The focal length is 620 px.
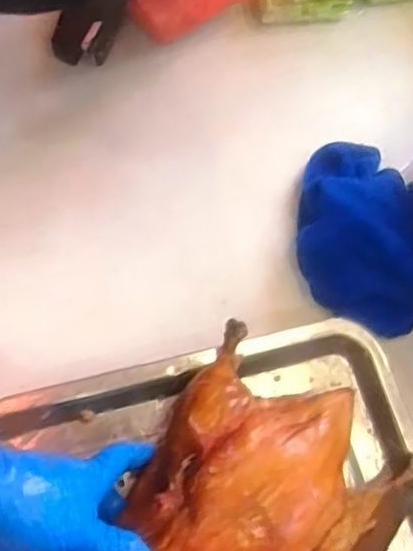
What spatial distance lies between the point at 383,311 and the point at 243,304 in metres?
0.120

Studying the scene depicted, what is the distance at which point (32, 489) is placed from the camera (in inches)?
14.75

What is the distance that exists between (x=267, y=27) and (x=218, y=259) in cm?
27.0

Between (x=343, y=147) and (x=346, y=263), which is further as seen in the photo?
(x=343, y=147)

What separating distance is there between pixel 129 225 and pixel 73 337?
117mm

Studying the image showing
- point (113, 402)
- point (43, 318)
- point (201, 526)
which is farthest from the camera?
point (43, 318)

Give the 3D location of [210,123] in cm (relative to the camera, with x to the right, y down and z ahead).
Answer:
(0.3, -15.4, 61.7)

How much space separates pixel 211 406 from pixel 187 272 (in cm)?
16.4

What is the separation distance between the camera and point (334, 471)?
0.445 m

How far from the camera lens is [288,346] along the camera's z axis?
1.721 feet

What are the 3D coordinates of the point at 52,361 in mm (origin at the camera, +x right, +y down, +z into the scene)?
(-136, 73, 547)

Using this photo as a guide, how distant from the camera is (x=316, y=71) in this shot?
0.656 metres

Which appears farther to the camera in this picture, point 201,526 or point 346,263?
point 346,263

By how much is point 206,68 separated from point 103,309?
0.902 ft

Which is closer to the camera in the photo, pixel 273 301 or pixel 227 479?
pixel 227 479

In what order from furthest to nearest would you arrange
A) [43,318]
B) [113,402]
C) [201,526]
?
1. [43,318]
2. [113,402]
3. [201,526]

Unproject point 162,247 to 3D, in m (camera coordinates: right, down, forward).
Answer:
(-0.043, -0.028, 0.590)

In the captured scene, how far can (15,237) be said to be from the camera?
57.3 centimetres

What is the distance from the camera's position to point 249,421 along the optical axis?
44.7 cm

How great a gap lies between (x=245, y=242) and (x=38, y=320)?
0.204 m

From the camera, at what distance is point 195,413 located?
17.73 inches

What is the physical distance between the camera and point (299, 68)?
654 millimetres

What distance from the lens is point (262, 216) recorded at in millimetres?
602
